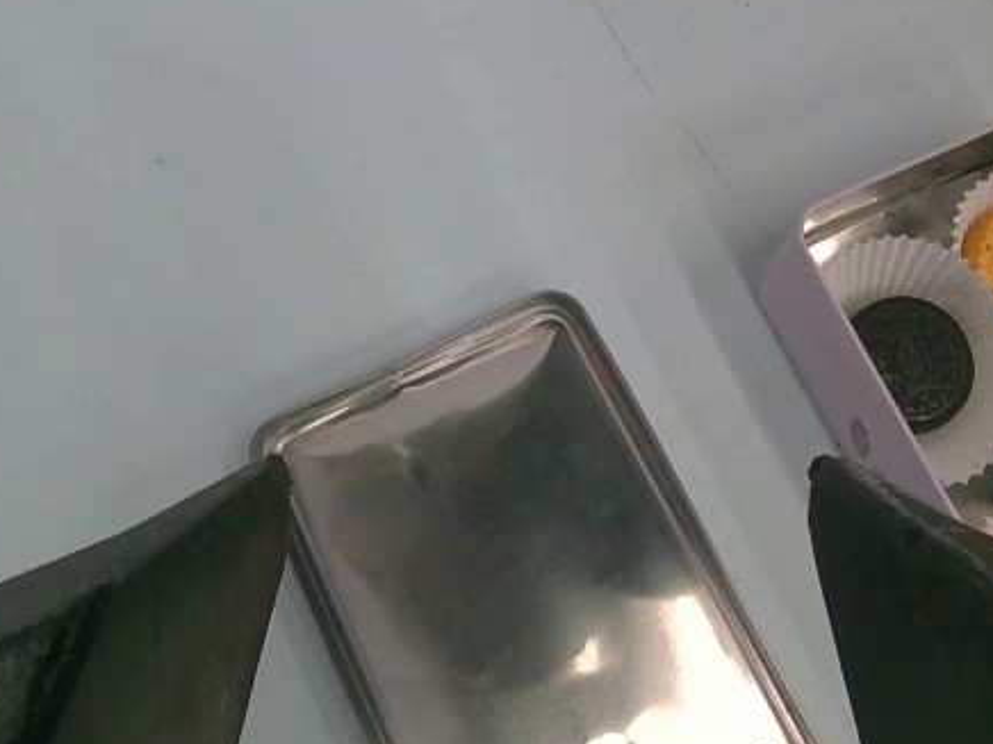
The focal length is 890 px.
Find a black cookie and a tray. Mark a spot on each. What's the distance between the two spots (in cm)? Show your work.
Black cookie: at (921, 349), depth ≈ 29.6 cm
Tray: at (586, 733), depth ≈ 27.3 cm
Difference in the image plane ≈ 16.4 cm
Depth difference = 29.6 − 27.3 = 2.3 cm
Total distance = √(difference in the image plane² + depth difference²) = √(16.4² + 2.3²) = 16.6 cm
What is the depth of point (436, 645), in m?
0.28
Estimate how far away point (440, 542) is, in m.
0.28
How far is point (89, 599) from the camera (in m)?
0.09
